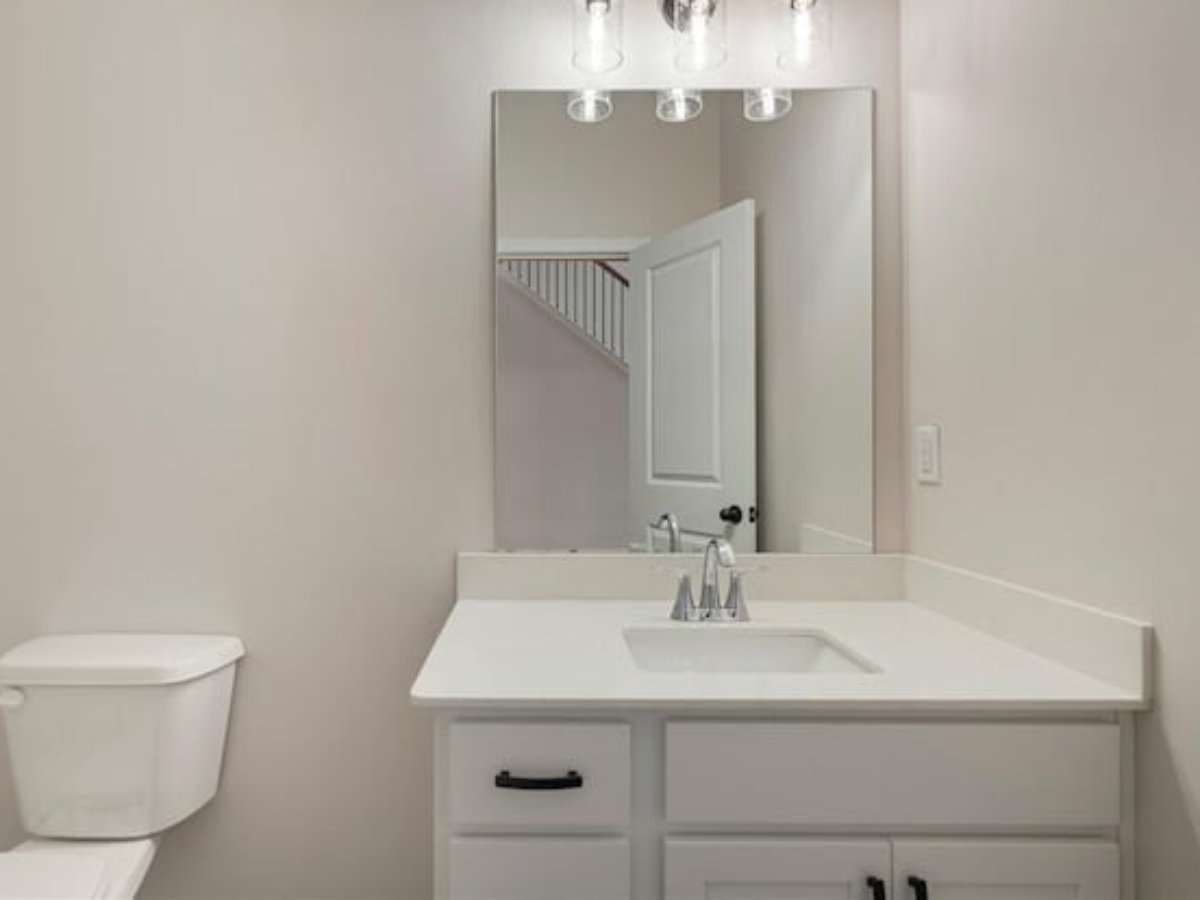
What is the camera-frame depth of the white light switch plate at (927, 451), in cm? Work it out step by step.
Edge pixels: (927, 424), (927, 486)
Actual span across the line of sight ≈ 12.0 cm
Span in pixels = 486 - 424 = 62 px
Focal length ≈ 840 px
Depth = focal length × actual span / span in pixels = 840 × 12.0 / 62 = 162.6 cm
